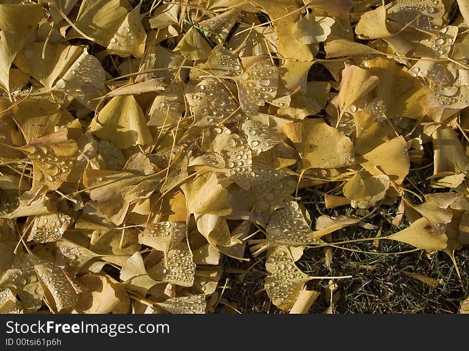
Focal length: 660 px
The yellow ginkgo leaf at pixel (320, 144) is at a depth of 52 cm.
